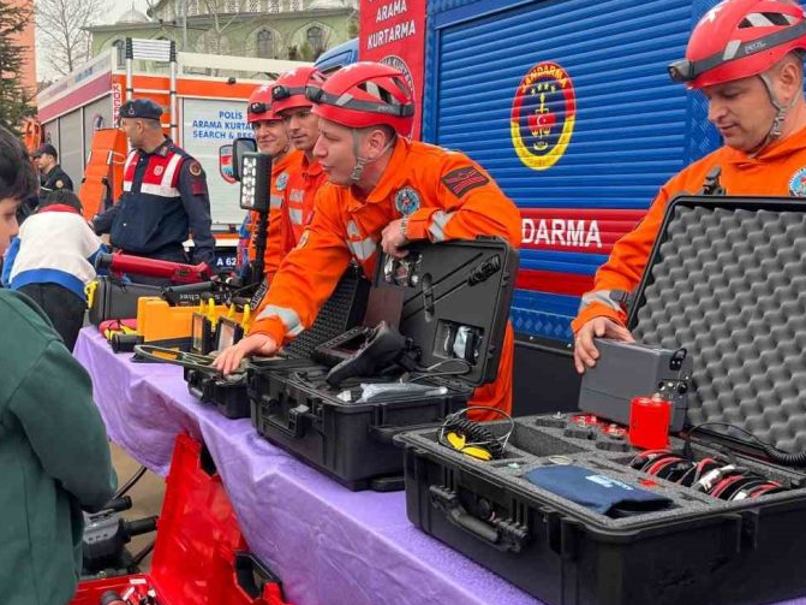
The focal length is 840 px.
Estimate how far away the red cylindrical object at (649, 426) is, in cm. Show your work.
Edge pixels: (649, 396), (649, 450)
Physical size ≈ 10.8 cm
Apparent size = 450 − 396 = 54 px
Distance = focal length × physical size / apparent size = 840 × 10.8 / 54 = 168.0 cm
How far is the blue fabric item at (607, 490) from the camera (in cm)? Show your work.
Edge pixels: (523, 474), (673, 503)
Physical size ≈ 23.5 cm
Apparent size = √((673 − 523)² + (503 − 474)²) = 153 px
Distance = focal length × physical size / apparent size = 840 × 23.5 / 153 = 129.0 cm
